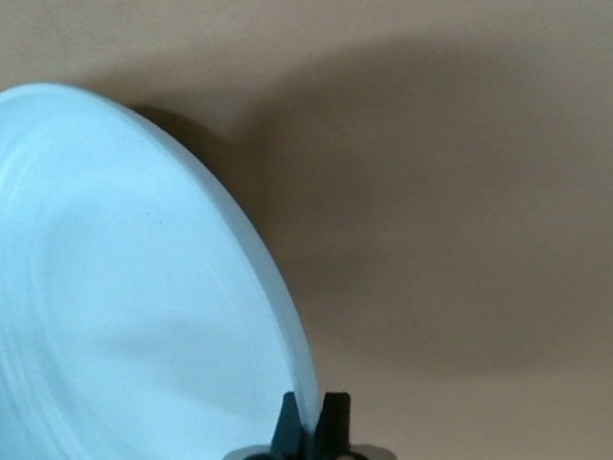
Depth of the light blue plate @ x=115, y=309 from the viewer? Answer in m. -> 0.223 metres
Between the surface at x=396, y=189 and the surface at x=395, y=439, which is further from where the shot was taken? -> the surface at x=395, y=439
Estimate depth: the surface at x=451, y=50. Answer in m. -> 0.250 metres
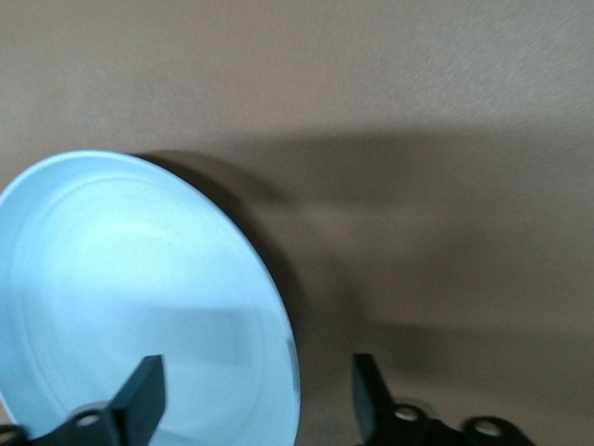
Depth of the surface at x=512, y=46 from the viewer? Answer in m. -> 0.148 metres
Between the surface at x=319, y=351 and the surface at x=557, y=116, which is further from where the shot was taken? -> the surface at x=319, y=351
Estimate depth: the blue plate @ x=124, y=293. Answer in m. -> 0.227 metres
